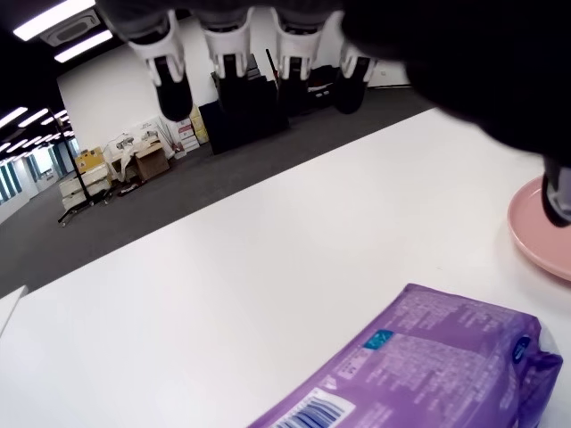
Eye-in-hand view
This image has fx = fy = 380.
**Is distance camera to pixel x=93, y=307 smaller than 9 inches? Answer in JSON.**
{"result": false}

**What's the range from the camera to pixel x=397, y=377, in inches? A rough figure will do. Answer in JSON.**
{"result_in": 5}

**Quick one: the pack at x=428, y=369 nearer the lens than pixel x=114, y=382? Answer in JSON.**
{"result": true}

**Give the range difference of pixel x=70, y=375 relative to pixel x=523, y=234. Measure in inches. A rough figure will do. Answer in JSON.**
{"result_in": 2}

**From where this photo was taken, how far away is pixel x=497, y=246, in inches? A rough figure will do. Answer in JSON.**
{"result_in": 11}

